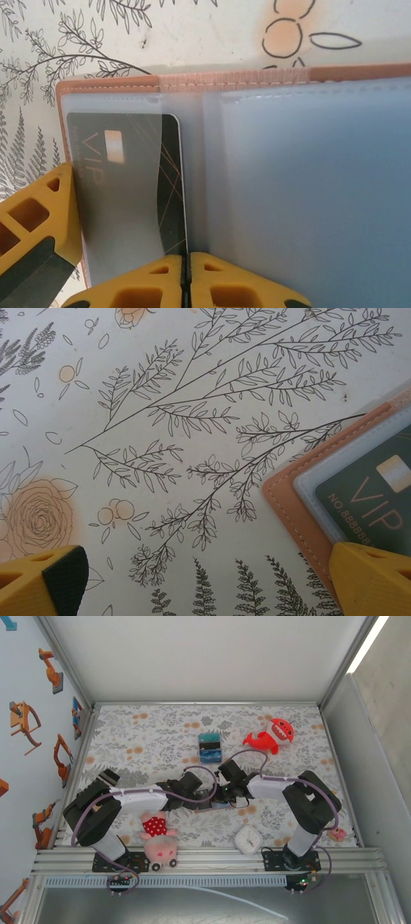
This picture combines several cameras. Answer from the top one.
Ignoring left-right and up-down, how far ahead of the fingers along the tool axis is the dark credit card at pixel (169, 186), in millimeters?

11 mm.

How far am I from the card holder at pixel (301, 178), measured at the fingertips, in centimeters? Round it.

5 cm.

